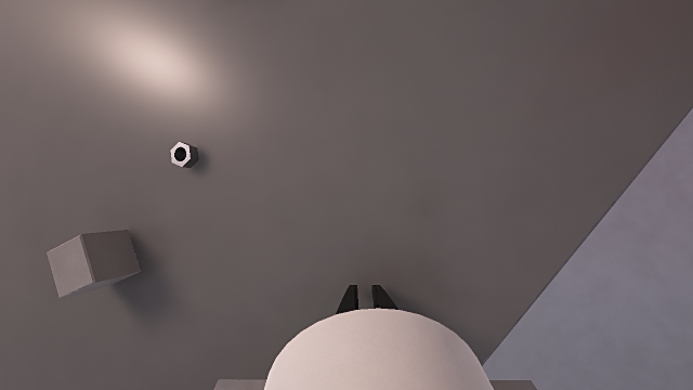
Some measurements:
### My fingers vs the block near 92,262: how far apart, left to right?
left by 18.2 cm

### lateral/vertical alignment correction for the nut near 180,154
left by 13.4 cm, up by 7.3 cm

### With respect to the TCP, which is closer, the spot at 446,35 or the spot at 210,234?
the spot at 210,234

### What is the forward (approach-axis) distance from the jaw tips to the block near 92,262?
1.9 cm

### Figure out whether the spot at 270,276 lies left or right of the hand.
left

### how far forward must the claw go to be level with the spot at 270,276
1.9 cm

